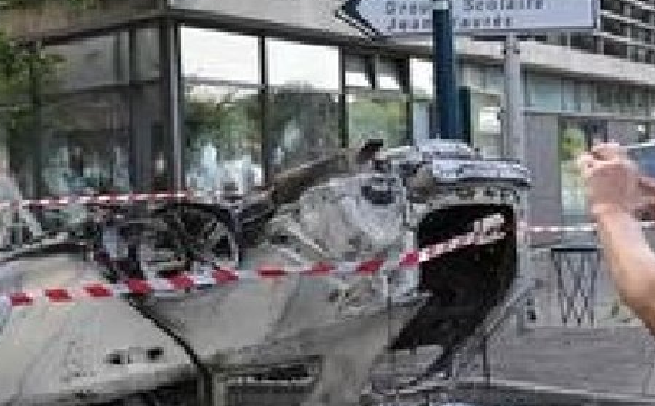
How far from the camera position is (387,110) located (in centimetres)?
2328

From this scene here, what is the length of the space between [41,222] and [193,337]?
3.41 metres

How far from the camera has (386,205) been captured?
752cm

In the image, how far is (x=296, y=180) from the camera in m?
8.02

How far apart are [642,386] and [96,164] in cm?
934

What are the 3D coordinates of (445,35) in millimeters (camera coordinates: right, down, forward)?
(895, -1271, 12469)

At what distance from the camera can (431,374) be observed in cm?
790

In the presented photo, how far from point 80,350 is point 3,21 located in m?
12.4

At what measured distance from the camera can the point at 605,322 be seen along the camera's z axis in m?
15.4

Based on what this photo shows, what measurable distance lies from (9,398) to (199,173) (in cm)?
1098

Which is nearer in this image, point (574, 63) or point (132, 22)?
point (132, 22)

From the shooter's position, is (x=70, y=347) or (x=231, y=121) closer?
(x=70, y=347)

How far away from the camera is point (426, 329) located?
800 centimetres

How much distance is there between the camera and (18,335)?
7.74 m

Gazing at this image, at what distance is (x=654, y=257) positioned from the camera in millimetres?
2365

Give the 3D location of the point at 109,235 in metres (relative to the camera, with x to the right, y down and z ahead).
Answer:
(-1.05, 0.16, 7.83)

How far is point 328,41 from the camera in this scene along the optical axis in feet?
70.2

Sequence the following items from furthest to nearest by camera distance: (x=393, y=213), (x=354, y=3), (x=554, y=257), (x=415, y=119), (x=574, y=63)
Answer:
(x=574, y=63) → (x=415, y=119) → (x=554, y=257) → (x=354, y=3) → (x=393, y=213)

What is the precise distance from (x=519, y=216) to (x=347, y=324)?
3.33ft

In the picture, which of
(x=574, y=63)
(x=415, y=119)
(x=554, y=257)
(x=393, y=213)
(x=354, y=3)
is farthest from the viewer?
(x=574, y=63)

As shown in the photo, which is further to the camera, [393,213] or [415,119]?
[415,119]

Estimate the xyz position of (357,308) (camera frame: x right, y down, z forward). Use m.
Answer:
(0.14, 0.48, 7.53)

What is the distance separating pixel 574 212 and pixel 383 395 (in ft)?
69.4
